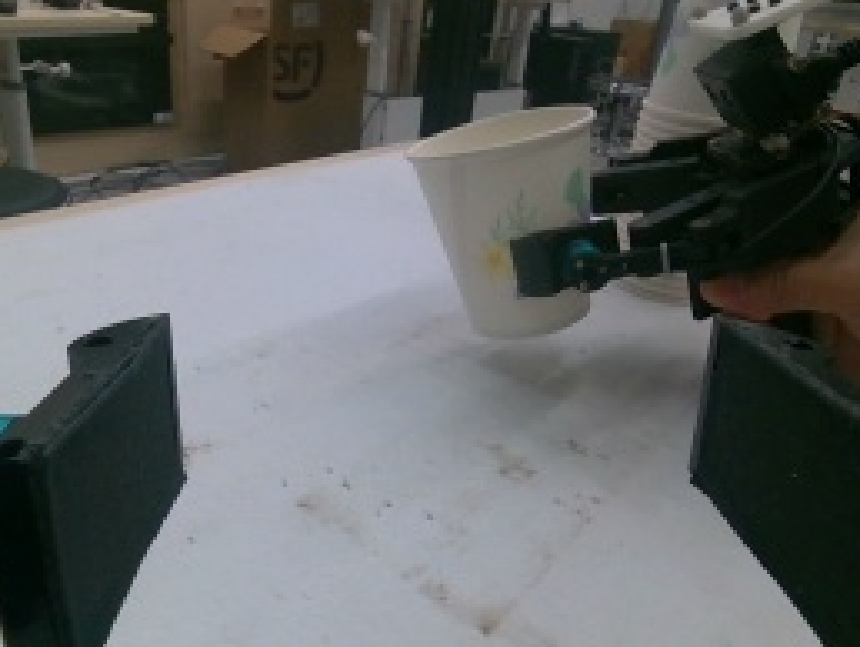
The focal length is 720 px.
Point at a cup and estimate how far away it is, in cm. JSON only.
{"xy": [505, 168], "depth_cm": 26.9}
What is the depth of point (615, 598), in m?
0.207
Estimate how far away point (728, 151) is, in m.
0.280
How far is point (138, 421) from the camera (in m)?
0.089
